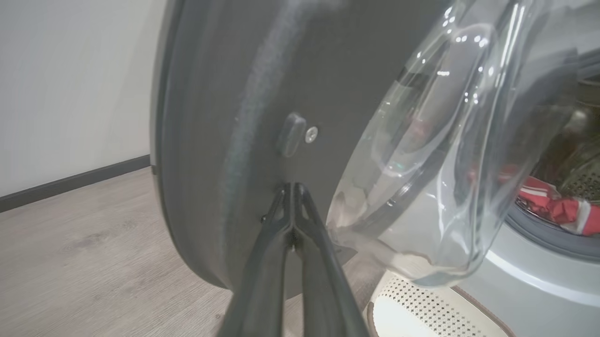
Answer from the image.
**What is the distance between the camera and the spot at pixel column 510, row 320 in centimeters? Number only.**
49.4

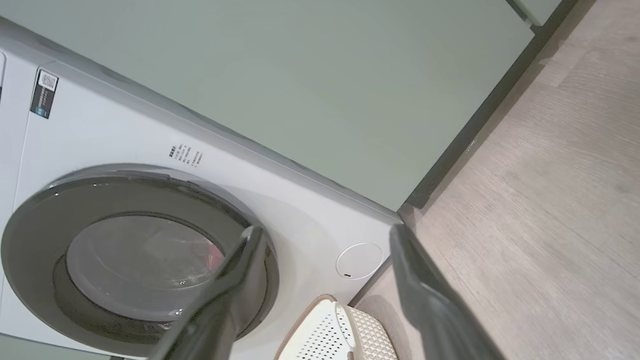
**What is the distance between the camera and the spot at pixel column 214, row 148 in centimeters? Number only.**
55.0

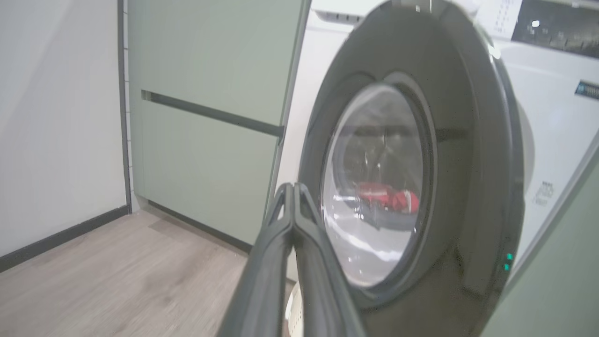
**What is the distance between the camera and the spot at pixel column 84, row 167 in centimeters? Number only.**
74.8

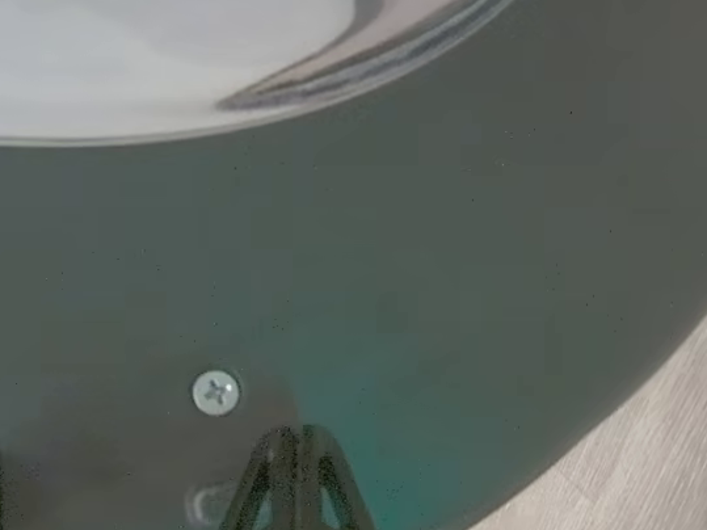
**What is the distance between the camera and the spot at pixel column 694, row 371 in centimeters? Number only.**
56.3

